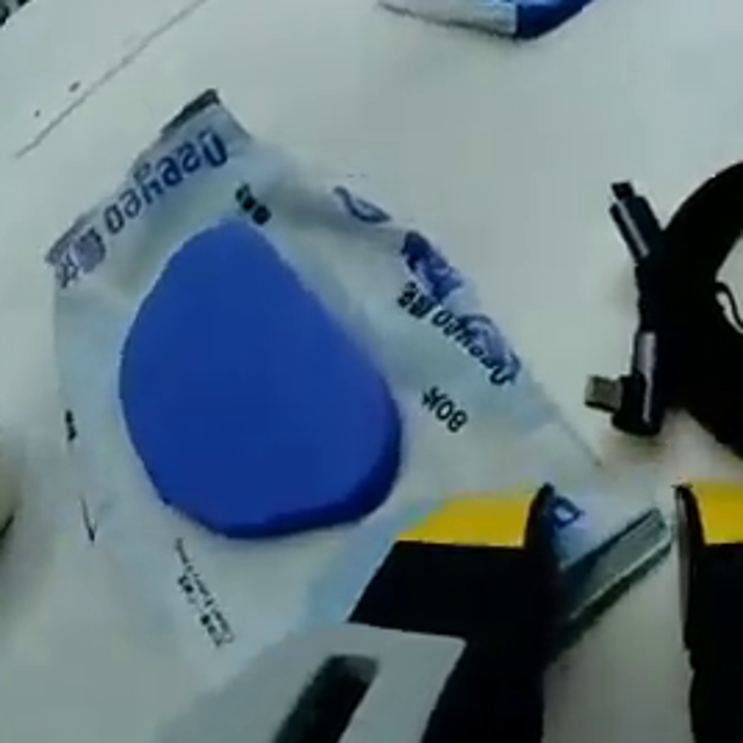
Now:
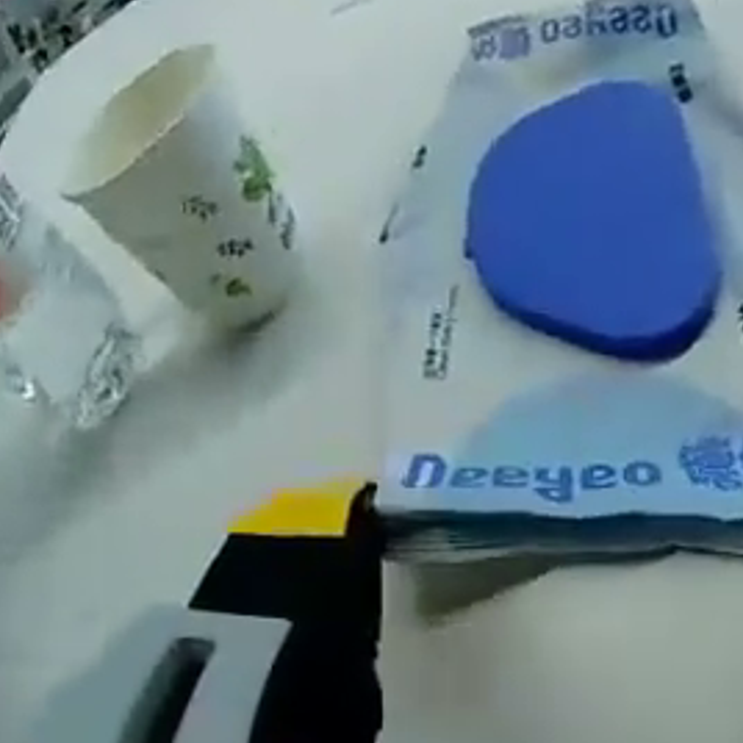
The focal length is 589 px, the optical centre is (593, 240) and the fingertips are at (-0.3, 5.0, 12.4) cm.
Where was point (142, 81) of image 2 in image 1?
out of view
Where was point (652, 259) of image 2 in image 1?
[317, 404]
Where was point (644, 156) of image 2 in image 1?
[255, 301]
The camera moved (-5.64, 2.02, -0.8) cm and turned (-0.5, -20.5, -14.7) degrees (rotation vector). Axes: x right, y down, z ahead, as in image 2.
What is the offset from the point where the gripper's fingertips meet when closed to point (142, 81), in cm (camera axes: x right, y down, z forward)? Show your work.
In image 1: out of view, so can't triangulate
Depth by eye ≈ 16.0 cm
Right of the camera ≈ -16.2 cm
Down from the camera ≈ -5.7 cm
From the fingertips = (right, down, depth) − fingertips = (-16.2, -5.7, 16.0) − (-0.3, 5.0, 12.4) = (-15.9, -10.7, 3.6) cm
Would closing now pinch that exact spot? no
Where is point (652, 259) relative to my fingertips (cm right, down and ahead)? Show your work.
In image 1: (317, 404)
Lens distortion: too large to triangulate
Depth by eye ≈ 15.7 cm
Right of the camera = (x − centre x) × depth / focal length = (652 − 593) × 15.7 / 589 = 1.6 cm
Down from the camera = (y − centre y) × depth / focal length = (259 − 240) × 15.7 / 589 = 0.5 cm
From the fingertips = (right, down, depth) − fingertips = (1.6, 0.5, 15.7) − (-0.3, 5.0, 12.4) = (1.9, -4.5, 3.3) cm
Would closing now pinch that exact spot? no
